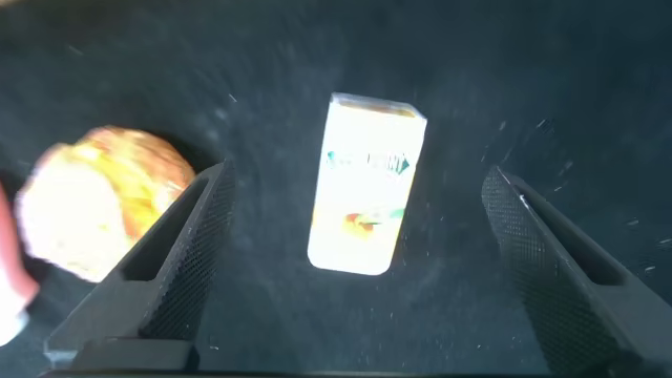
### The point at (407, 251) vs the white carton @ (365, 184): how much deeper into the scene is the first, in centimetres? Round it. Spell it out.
Six centimetres.

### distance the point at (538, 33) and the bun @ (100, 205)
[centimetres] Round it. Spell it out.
Twenty-one centimetres.

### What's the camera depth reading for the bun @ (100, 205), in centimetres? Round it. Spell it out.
Fifteen centimetres.

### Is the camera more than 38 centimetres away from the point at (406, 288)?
No.

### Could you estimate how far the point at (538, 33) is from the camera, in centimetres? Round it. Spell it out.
Fifteen centimetres.

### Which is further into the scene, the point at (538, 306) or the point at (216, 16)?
The point at (216, 16).

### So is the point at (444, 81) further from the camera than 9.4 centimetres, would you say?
Yes.

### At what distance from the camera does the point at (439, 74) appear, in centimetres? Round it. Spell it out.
Sixteen centimetres.

